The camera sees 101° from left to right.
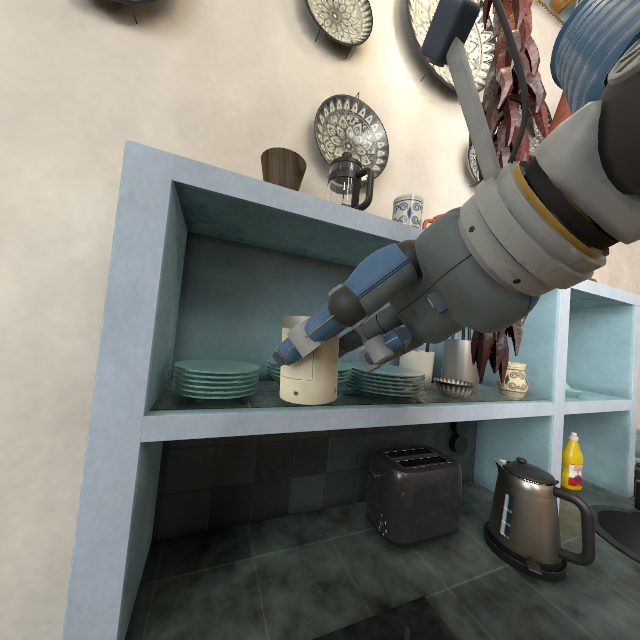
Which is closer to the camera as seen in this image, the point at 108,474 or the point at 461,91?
the point at 461,91

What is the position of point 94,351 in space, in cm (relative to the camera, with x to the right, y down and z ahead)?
(-52.3, 7.3, 60.6)

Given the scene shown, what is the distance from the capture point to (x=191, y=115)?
0.69 metres

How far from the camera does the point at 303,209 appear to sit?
51.8 centimetres

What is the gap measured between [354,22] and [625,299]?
1432 millimetres

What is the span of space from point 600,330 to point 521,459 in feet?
2.86

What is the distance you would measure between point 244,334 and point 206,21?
2.778ft

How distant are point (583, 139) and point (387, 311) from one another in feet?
0.77

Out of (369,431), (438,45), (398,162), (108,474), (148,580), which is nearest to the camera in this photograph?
(438,45)

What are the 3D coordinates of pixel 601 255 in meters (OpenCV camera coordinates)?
(0.154, -0.035, 0.143)

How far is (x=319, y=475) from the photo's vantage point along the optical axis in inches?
31.57

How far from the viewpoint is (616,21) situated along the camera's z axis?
0.16 metres

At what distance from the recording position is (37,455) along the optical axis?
56.7 cm

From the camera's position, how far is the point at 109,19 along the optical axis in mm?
619

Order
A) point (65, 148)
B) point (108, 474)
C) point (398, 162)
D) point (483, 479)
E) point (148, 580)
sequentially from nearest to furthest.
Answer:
1. point (108, 474)
2. point (148, 580)
3. point (65, 148)
4. point (398, 162)
5. point (483, 479)

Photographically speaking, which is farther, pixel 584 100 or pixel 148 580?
pixel 148 580

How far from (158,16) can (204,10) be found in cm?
12.4

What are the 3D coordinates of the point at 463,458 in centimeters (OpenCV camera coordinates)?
(57.2, 55.2, 104.0)

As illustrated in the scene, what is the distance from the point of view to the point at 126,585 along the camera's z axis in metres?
0.41

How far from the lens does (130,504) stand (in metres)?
0.41

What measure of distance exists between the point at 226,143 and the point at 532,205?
808mm

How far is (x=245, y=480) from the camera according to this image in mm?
718

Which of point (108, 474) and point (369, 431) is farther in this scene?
point (369, 431)
